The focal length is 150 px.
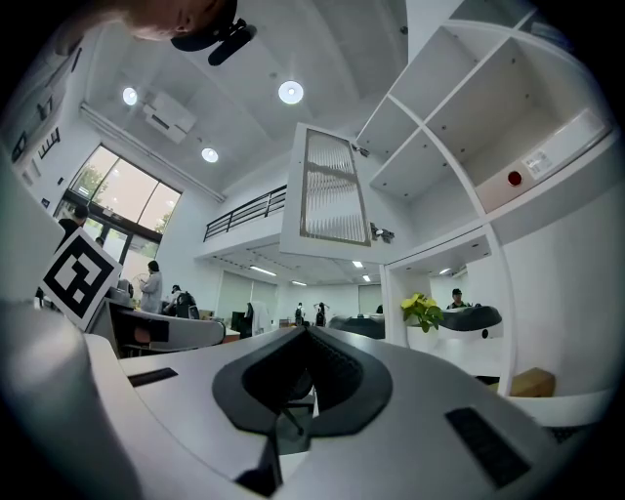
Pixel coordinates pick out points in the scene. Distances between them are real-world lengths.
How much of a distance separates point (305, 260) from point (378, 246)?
3.79m

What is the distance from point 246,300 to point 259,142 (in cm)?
514.1

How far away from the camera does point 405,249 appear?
0.45 meters

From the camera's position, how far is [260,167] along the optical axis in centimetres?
375.1

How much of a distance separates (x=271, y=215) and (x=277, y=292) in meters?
4.13

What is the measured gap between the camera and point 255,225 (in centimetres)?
296.6

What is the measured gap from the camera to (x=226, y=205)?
13.199 feet

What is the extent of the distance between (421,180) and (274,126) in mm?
4520

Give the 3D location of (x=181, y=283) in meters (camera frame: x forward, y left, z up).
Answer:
(3.321, 3.559, -0.810)

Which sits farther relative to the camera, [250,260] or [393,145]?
[250,260]

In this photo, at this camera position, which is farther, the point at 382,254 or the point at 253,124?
the point at 253,124

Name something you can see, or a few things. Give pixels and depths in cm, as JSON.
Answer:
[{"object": "cabinet door", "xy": [329, 190], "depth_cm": 43.7}]

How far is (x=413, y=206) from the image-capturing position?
0.55 metres

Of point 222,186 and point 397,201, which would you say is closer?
point 397,201

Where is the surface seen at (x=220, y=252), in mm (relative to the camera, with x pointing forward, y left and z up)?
(3517, 2314, 56)

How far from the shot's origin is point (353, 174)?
1.654ft

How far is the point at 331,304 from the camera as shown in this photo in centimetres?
579.8

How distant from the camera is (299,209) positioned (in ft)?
1.25
